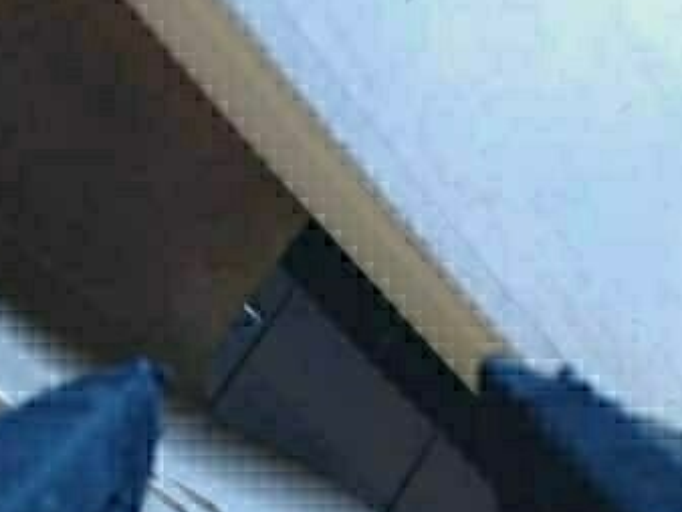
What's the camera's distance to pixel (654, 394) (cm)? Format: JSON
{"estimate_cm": 68.7}

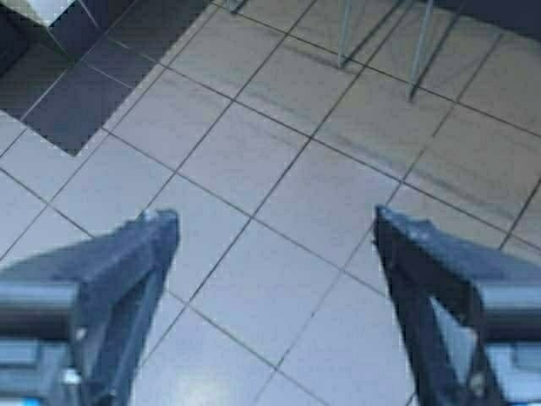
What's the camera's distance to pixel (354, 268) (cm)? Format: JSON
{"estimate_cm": 133.2}

